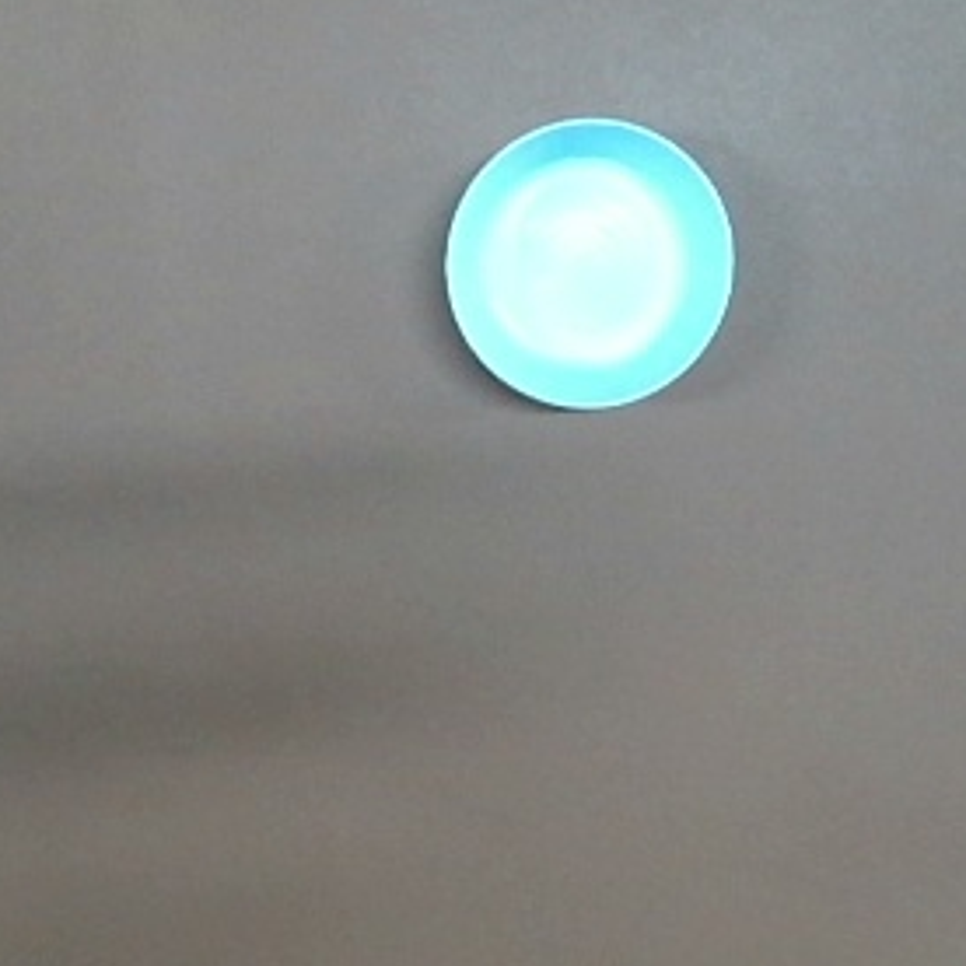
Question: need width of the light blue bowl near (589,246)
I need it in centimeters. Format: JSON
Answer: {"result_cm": 12.3}

